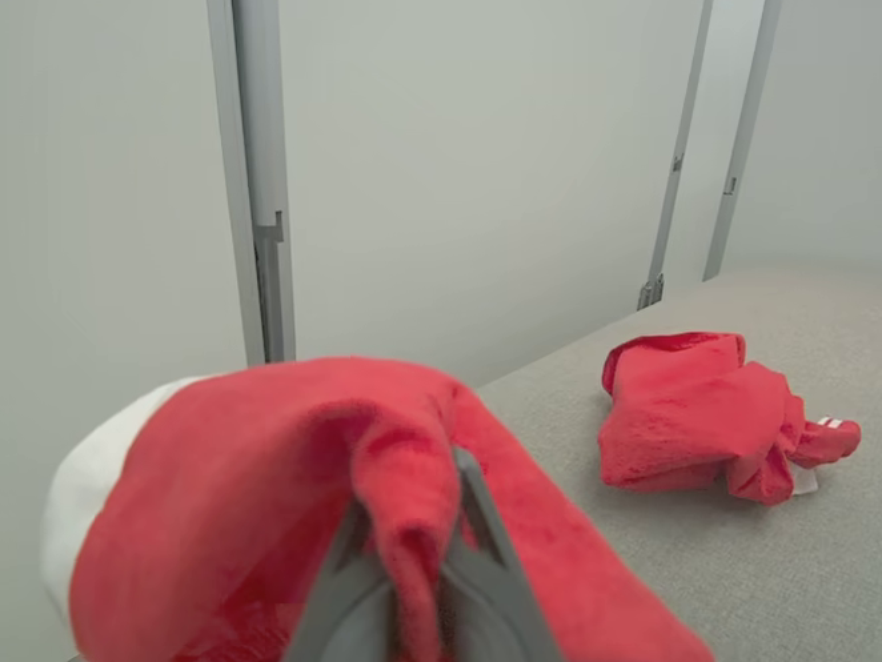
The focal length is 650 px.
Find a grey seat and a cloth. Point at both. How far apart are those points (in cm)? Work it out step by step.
Grey seat: pixel (836, 585), depth ≈ 41.7 cm
Cloth: pixel (705, 421), depth ≈ 44.1 cm
Difference in the image plane ≈ 13.1 cm
Depth difference = 44.1 - 41.7 = 2.4 cm
Distance = √(difference in the image plane² + depth difference²) = √(13.1² + 2.4²) = 13.3 cm
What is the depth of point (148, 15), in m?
0.547
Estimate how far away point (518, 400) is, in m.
0.653
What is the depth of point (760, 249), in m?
1.349
